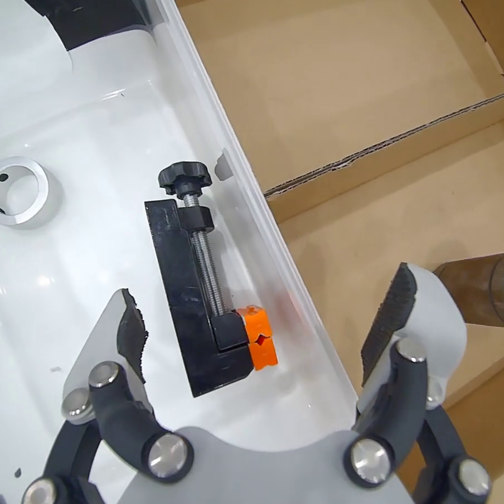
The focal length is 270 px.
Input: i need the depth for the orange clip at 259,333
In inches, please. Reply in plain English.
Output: Along the camera's viewing axis, the orange clip at 259,333 is 5.8 in out.
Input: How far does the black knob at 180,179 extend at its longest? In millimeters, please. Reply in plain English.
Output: The longest measurement of the black knob at 180,179 is around 32 mm.
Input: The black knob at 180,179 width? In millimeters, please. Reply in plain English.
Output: From the image, the width of the black knob at 180,179 is estimated at 19 mm.
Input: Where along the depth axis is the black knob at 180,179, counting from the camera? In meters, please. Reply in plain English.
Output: The depth of the black knob at 180,179 is 0.164 m.
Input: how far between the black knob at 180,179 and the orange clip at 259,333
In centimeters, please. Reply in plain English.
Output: The segment joining the black knob at 180,179 and the orange clip at 259,333 has a length of 10.4 cm.
